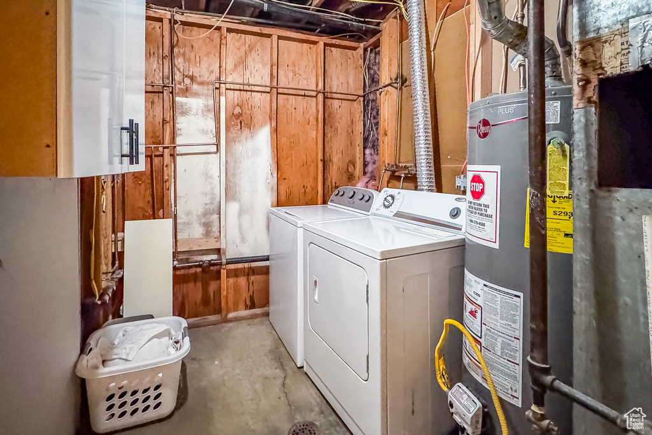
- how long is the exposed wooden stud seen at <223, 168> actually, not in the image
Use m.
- 2.12 m
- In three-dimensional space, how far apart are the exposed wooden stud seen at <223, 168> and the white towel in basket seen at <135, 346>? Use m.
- 1.38 m
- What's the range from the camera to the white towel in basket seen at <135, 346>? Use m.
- 1.98 m
